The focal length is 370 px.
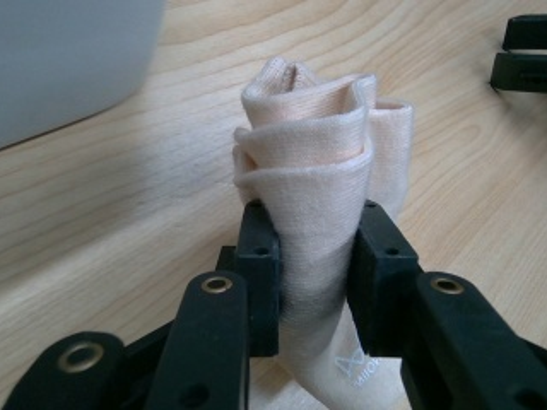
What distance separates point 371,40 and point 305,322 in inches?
7.58

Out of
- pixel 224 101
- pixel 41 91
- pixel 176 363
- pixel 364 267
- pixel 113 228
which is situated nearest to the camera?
pixel 176 363

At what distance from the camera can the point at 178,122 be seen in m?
0.153

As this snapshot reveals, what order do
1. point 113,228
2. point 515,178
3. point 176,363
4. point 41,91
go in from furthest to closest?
point 515,178, point 113,228, point 41,91, point 176,363

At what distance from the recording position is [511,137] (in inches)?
9.71

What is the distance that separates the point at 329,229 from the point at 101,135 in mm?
99

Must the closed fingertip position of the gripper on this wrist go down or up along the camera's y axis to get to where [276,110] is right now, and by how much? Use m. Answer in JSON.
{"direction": "up", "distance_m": 0.029}

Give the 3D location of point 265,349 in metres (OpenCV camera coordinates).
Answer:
(-0.002, 0.032, 0.081)

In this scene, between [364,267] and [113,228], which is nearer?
[364,267]

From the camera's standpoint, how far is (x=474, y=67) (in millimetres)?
261

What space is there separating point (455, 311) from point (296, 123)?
4.6cm

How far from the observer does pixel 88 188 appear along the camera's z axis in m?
0.130

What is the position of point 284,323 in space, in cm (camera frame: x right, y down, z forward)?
(0.3, 3.0, 9.3)

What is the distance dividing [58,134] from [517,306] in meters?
0.226

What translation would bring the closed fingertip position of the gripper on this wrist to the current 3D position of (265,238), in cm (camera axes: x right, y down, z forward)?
(-1.1, 0.0, -3.2)

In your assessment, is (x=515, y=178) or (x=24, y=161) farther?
(x=515, y=178)

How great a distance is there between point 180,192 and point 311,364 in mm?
80

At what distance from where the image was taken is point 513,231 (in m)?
0.212

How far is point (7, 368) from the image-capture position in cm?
10.4

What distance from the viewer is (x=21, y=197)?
121 mm

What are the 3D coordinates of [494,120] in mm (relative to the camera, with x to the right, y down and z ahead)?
(148, -56, 246)

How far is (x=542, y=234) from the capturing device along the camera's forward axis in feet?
0.727

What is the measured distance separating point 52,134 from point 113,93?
26 millimetres

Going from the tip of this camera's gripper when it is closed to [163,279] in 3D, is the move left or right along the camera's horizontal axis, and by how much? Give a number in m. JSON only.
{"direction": "left", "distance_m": 0.048}

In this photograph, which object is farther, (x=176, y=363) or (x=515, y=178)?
(x=515, y=178)

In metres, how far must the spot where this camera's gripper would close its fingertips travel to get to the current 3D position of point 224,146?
0.063

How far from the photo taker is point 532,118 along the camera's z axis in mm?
267
